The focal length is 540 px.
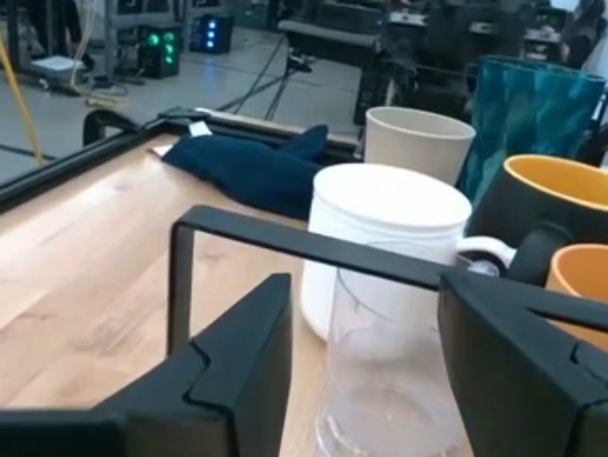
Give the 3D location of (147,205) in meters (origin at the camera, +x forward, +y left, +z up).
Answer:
(0.570, 0.164, 0.024)

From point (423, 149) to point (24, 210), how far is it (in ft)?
1.250

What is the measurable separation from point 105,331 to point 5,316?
2.73 inches

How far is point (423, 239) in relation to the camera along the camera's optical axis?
267mm

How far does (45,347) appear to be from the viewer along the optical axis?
13.96 inches

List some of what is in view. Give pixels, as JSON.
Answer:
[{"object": "clear glass", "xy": [390, 386]}]

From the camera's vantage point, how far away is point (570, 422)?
0.061m

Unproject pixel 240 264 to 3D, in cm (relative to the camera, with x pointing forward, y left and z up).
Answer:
(48.8, 5.7, -3.2)

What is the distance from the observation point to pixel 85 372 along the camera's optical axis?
34.0 centimetres

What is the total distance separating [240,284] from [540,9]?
15.91 inches

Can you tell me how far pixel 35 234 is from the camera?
1.579ft

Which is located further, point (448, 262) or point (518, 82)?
point (518, 82)

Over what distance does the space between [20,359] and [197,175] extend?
35.8 centimetres

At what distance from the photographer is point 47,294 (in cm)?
40.6

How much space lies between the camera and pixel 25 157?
9.814 ft

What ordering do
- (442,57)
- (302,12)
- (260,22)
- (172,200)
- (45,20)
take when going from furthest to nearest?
1. (260,22)
2. (45,20)
3. (302,12)
4. (172,200)
5. (442,57)

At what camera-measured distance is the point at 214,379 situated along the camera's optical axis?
6.5 centimetres

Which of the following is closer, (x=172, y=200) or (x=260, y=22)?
(x=172, y=200)
